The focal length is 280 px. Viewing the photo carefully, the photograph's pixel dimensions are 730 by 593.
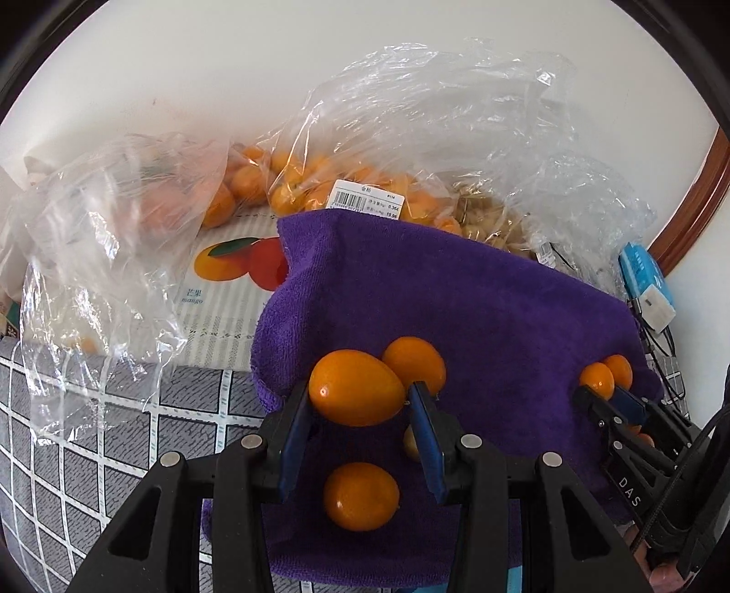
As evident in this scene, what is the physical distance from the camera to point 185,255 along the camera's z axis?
132 millimetres

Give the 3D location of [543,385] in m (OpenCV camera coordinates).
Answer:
(0.135, 0.051, 0.172)

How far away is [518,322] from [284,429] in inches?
7.55

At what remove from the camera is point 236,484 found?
0.055 metres

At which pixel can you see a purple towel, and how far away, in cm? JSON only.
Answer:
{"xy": [479, 310], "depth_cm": 19.6}

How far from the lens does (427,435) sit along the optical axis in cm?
8.2

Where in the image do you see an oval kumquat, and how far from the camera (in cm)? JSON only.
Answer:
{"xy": [356, 388], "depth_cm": 10.2}

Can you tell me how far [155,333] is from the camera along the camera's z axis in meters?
0.123

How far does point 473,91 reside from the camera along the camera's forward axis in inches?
6.72

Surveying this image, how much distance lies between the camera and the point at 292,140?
0.636ft

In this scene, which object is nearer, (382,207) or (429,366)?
(429,366)

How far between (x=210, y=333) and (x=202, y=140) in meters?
0.172

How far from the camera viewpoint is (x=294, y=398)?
0.320ft

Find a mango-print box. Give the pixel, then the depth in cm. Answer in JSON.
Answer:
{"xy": [228, 274], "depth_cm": 18.3}

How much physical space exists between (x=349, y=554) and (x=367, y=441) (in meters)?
0.062

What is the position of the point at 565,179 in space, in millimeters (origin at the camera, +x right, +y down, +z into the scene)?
(216, -144, 210)

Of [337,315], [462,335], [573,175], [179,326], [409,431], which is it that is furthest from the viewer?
[573,175]

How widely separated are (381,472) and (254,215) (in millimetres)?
219

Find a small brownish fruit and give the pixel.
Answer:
(411,443)

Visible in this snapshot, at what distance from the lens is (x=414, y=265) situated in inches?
7.42

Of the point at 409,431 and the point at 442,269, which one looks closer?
the point at 409,431
